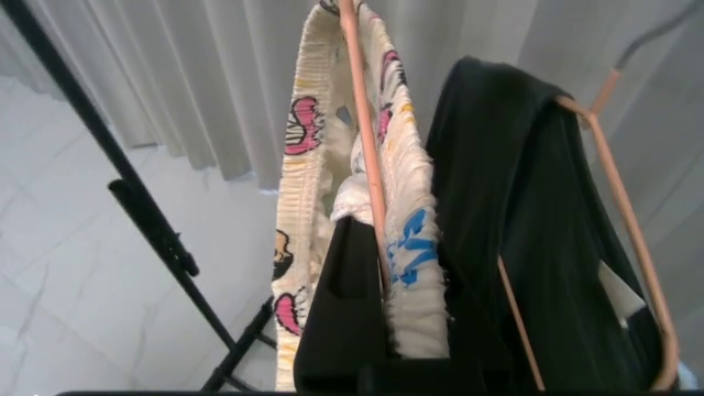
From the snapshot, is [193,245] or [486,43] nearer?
[486,43]

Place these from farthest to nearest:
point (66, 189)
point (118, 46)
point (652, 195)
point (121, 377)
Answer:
point (66, 189), point (118, 46), point (121, 377), point (652, 195)

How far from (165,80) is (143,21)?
218mm

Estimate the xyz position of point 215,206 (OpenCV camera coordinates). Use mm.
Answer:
(-560, 36, 1495)

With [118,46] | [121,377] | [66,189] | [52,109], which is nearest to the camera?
[121,377]

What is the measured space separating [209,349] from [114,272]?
49.7cm

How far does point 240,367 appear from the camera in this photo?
3.492 feet

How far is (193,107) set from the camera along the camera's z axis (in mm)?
1375

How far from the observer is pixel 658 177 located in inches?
26.26

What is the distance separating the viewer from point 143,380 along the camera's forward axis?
1046 mm

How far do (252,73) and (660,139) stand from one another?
101.9 centimetres

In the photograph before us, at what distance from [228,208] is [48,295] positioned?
0.674m

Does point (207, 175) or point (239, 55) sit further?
point (207, 175)

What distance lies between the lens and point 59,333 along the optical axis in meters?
1.131

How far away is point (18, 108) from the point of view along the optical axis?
75.63 inches

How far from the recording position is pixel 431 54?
776 mm

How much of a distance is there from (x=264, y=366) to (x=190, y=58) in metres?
1.019

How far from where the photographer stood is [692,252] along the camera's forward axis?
75.1cm

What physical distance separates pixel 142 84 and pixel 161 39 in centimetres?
29.8

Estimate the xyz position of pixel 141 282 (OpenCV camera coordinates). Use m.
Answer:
(-0.741, 0.304, 1.260)

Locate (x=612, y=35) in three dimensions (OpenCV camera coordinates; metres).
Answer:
(0.455, -0.278, 0.592)

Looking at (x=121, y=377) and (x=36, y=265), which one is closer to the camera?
(x=121, y=377)

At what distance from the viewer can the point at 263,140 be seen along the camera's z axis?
1.311m
